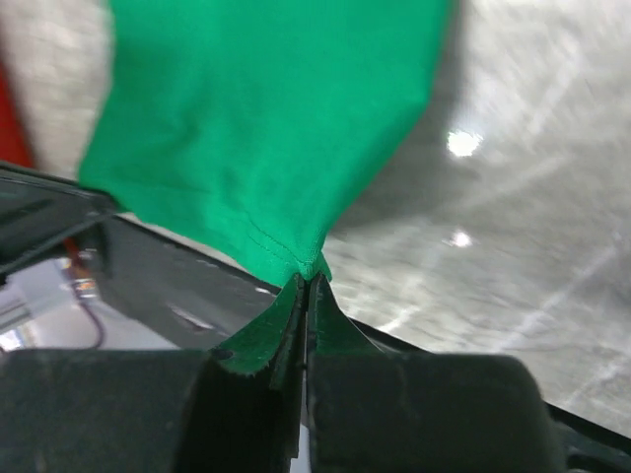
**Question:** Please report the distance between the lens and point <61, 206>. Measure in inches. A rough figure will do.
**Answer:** ~10 in

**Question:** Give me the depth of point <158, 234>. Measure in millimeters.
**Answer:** ~328 mm

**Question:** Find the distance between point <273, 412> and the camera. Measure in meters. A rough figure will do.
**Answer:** ~0.06 m

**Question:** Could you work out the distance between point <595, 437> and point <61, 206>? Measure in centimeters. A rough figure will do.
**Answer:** ~32 cm

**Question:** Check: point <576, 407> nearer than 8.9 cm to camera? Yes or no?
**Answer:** no

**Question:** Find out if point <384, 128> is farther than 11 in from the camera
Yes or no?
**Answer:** no

